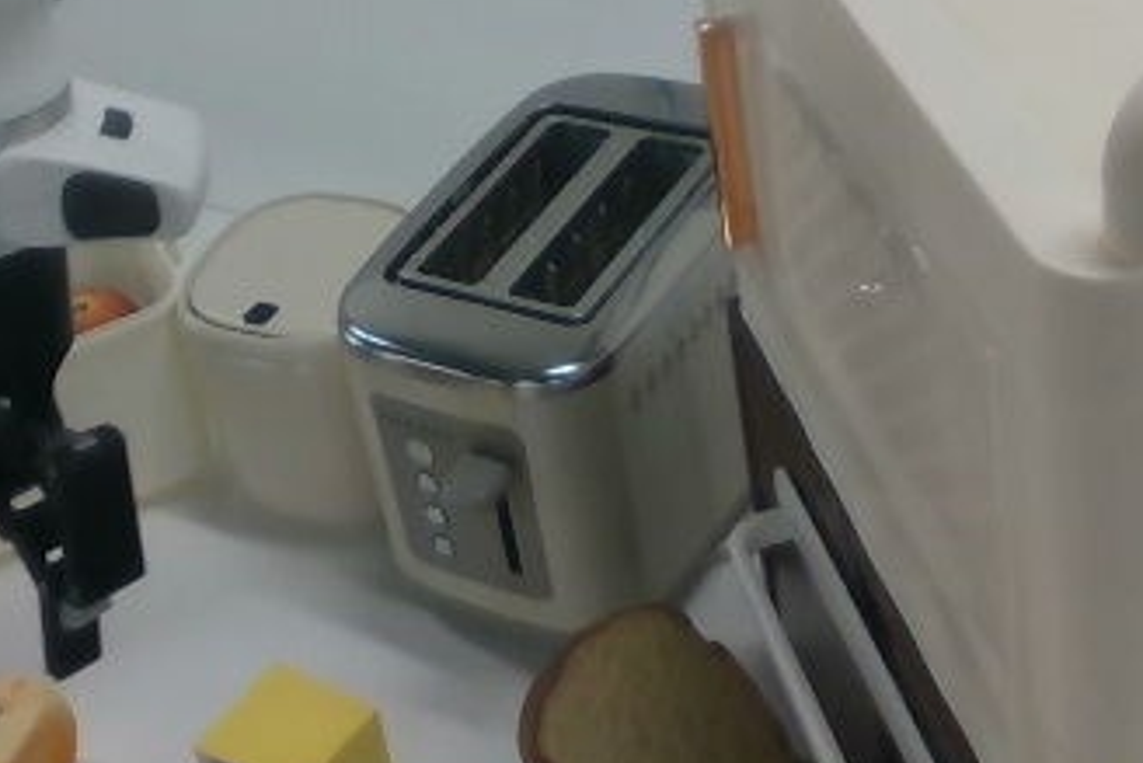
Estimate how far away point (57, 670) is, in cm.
75.3
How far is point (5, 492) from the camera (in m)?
0.733
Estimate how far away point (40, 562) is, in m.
0.732
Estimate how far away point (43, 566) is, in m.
0.731
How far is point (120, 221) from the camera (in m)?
0.684
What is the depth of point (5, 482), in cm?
73.5
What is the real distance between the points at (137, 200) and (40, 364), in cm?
7.7
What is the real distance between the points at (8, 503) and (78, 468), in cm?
4.4
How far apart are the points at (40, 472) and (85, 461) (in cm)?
4.5
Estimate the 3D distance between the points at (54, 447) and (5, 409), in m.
0.022
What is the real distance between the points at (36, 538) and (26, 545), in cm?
0.5
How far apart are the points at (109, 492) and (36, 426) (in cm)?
3.5
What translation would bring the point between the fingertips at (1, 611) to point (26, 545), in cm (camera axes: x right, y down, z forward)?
1.6, -3.5, -6.1
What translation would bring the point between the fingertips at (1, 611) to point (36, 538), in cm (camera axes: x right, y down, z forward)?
2.0, -3.7, -6.2
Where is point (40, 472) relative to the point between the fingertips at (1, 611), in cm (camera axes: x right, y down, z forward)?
2.0, -5.9, -5.0
